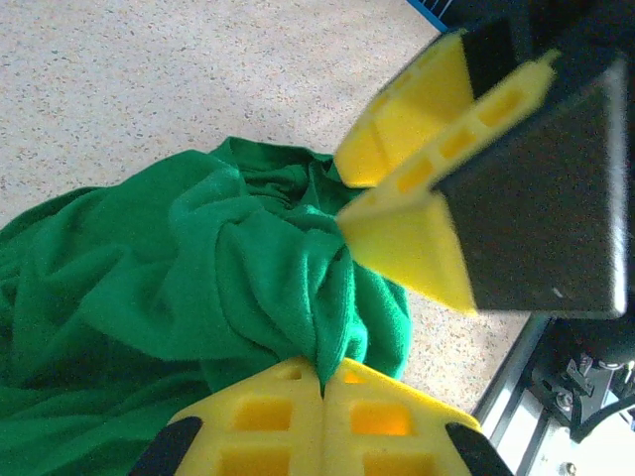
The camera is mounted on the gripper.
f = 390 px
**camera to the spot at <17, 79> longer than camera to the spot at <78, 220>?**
Yes

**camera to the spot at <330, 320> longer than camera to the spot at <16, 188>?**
No

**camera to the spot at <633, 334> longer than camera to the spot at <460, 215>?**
Yes

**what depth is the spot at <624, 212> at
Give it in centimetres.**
~7.8 cm

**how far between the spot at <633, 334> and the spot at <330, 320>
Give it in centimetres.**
~35.1 cm

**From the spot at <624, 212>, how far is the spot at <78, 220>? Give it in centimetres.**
~24.3 cm

